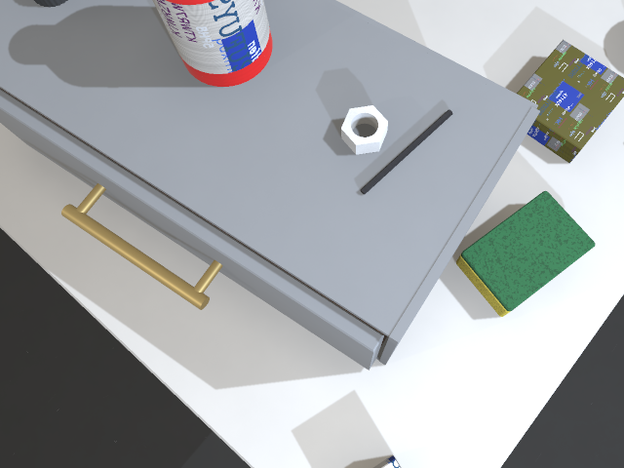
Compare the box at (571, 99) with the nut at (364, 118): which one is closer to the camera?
nut
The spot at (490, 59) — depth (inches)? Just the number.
21.6
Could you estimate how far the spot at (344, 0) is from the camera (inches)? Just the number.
22.9
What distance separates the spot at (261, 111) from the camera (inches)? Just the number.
14.7
